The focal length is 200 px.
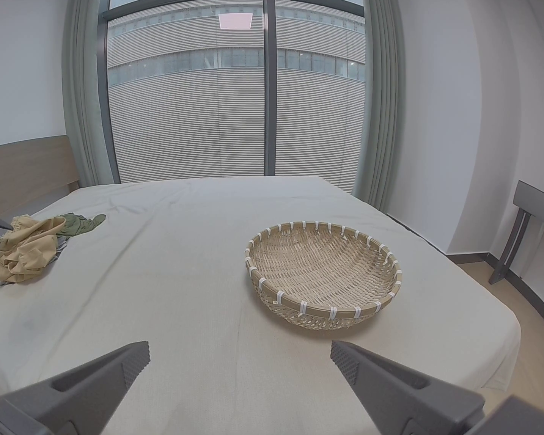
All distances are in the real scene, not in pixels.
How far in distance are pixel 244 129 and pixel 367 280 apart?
1.606 meters

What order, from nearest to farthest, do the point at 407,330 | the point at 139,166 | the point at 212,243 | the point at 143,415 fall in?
the point at 143,415, the point at 407,330, the point at 212,243, the point at 139,166

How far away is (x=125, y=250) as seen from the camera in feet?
1.439

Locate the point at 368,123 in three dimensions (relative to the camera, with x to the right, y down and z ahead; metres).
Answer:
(0.814, -0.784, 1.533)

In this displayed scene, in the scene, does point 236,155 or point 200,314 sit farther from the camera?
point 236,155

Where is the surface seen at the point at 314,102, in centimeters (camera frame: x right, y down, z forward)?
(37.4, -96.5, 156.4)

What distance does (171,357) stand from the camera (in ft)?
0.662

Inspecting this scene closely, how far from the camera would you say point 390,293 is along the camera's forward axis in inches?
9.31

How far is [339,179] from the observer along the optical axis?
182.5 centimetres

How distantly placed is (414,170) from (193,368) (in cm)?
191.0

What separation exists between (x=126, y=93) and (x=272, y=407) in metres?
2.163

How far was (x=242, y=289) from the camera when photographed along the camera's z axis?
34.8 cm

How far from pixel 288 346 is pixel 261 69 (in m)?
1.895

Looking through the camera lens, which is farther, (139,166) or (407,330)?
(139,166)

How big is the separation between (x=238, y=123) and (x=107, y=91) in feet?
4.159

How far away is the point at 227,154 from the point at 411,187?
1595 millimetres

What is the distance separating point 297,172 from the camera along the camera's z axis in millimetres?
1755

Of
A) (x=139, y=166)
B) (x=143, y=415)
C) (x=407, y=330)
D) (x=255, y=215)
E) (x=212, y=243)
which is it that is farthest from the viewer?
(x=139, y=166)

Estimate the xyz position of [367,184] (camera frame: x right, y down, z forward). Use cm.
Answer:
(85.1, -30.0, 170.2)

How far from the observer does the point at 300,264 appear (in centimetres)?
41.0

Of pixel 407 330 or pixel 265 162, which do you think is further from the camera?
pixel 265 162

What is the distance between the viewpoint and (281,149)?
1665 millimetres

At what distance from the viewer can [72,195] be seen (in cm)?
101.2
